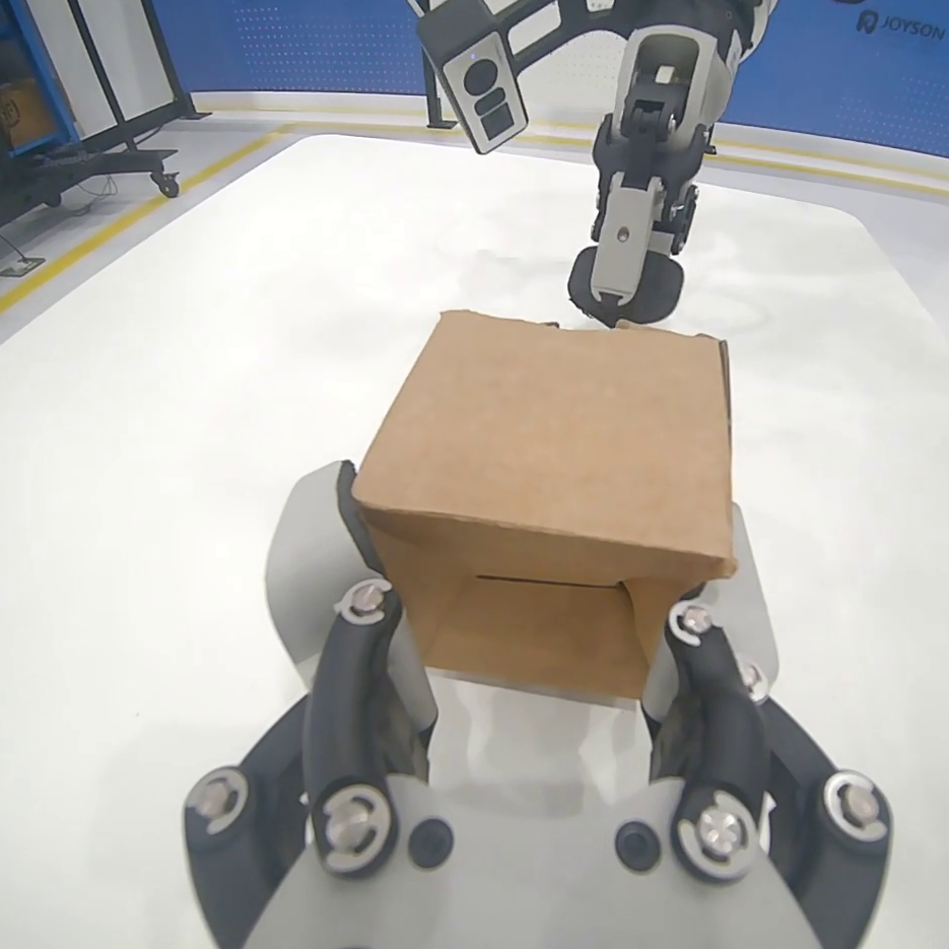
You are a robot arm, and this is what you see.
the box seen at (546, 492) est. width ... 8.1 cm
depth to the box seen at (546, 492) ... 10.7 cm
